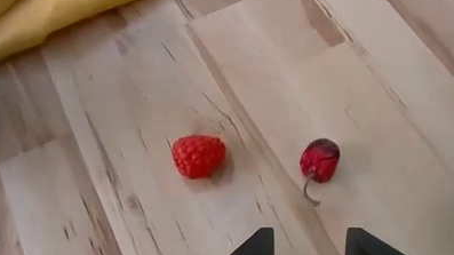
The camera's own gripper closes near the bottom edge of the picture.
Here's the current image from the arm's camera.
Operator: What's the straight-line gap from fingertip to the curled stem located at x=305, y=194?
Robot: about 9.3 centimeters
